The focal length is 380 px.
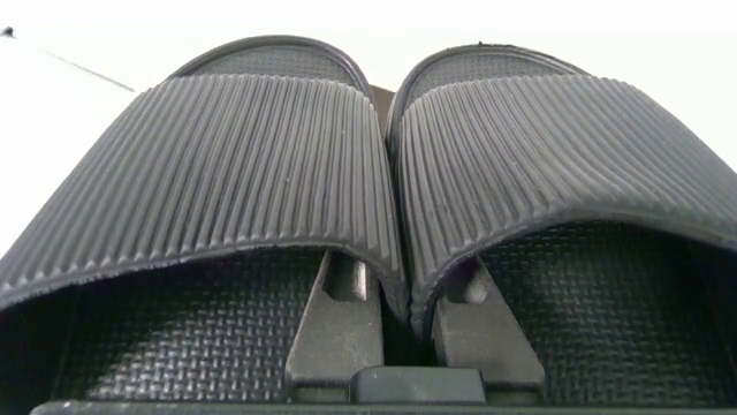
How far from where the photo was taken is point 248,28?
0.396 m

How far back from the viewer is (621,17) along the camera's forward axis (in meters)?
0.381

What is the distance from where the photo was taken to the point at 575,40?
36.7 cm

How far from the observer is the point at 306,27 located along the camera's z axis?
0.389 meters

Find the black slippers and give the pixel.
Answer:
[255,161]

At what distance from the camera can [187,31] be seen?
0.401m

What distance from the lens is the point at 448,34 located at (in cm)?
37.2

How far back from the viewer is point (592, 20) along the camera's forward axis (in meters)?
0.379
